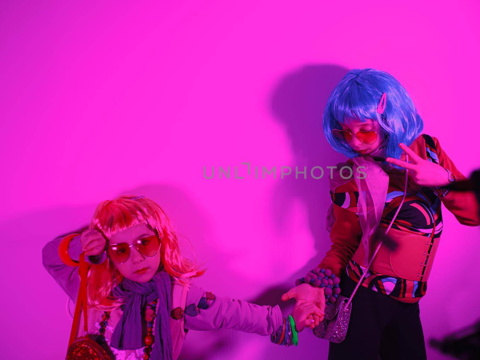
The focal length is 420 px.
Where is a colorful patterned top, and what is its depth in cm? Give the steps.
Position in the image: (405, 221)
Edge pixels: (336, 274), (456, 168)
Size in pixels = sqrt((456 - 336)**2 + (274 - 168)**2) = 160 px
Physical size ~ 44.1 cm
Depth = focal length * physical size / size in pixels = 420 * 44.1 / 160 = 115.8 cm
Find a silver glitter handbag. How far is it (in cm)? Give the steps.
Position in the image: (344, 303)
Edge pixels: (325, 339), (407, 157)
Size in pixels = sqrt((407 - 325)**2 + (339 - 157)**2) = 200 px
Physical size ~ 55.7 cm
Depth = focal length * physical size / size in pixels = 420 * 55.7 / 200 = 117.0 cm
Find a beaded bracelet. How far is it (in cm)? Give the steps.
Position in the image: (323, 283)
Edge pixels: (307, 273), (340, 292)
Size in pixels = sqrt((340 - 307)**2 + (292 - 273)**2) = 38 px
Physical size ~ 10.8 cm
Depth = focal length * physical size / size in pixels = 420 * 10.8 / 38 = 119.4 cm
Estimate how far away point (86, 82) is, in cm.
112.6
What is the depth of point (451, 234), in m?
1.48
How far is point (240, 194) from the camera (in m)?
1.27
